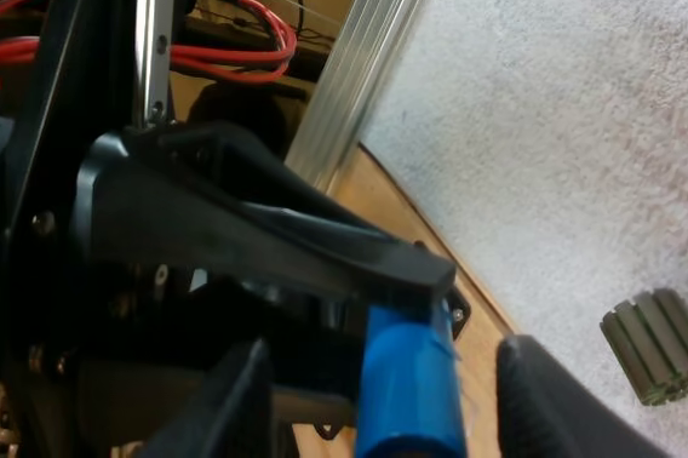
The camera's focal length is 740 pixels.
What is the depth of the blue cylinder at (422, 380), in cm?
13.1
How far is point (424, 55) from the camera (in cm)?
58.0
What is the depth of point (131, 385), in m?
0.16
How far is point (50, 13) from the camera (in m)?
0.17
